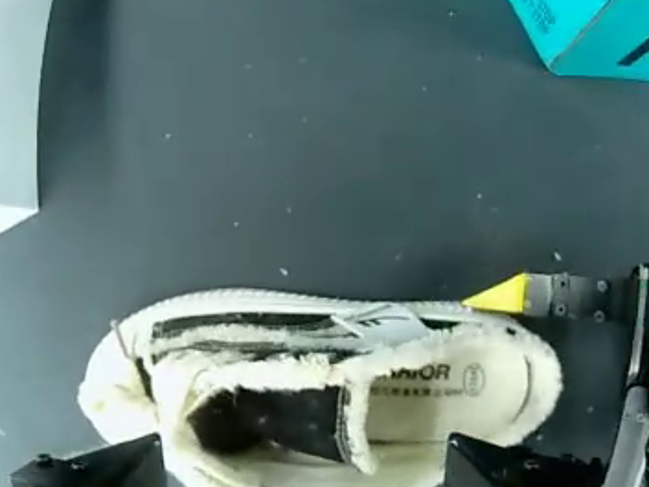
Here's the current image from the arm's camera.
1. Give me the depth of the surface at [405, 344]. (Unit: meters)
0.144 m
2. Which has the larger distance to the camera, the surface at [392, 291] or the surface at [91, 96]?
the surface at [91, 96]
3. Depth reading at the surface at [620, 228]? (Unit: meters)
0.210 m
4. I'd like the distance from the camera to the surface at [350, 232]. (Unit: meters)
0.225 m
